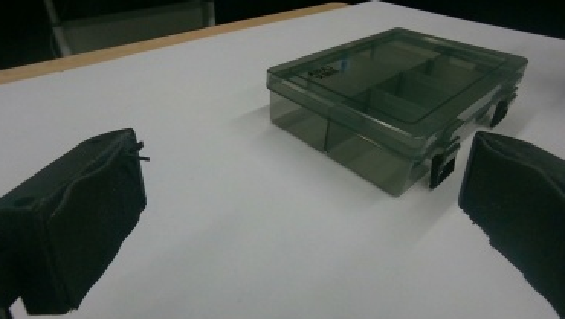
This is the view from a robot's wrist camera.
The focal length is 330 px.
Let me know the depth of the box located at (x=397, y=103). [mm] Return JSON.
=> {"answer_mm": 240}
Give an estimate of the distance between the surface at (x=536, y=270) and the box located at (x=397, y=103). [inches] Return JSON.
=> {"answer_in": 7.3}
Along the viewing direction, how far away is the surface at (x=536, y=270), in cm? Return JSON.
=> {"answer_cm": 6.8}
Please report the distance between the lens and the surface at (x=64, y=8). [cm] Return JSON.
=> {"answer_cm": 138.3}
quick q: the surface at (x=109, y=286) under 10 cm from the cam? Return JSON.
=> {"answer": false}
